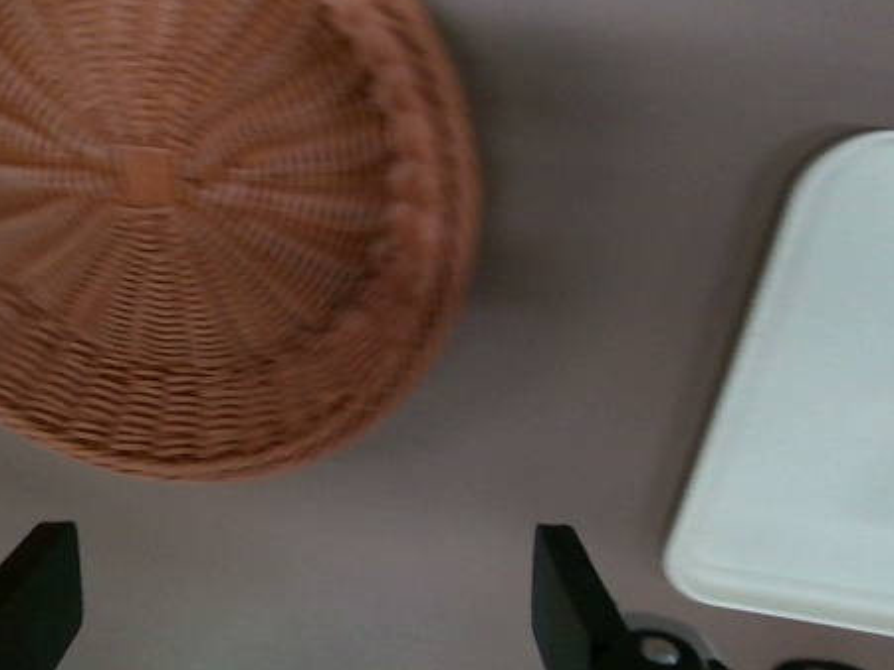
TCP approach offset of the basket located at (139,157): 207 millimeters
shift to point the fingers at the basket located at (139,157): left by 93 millimeters, up by 78 millimeters
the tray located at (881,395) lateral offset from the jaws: right by 255 millimeters
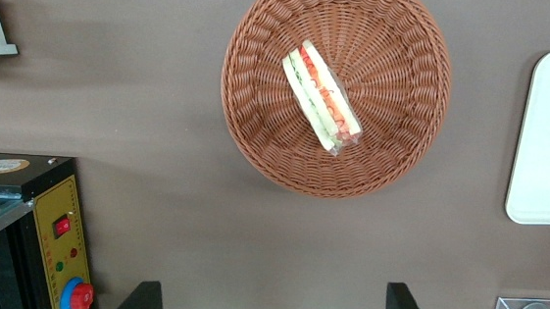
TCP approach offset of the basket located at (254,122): 382 millimeters
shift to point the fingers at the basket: left by 57 millimeters, up by 51 millimeters
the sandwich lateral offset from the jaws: right by 35 millimeters
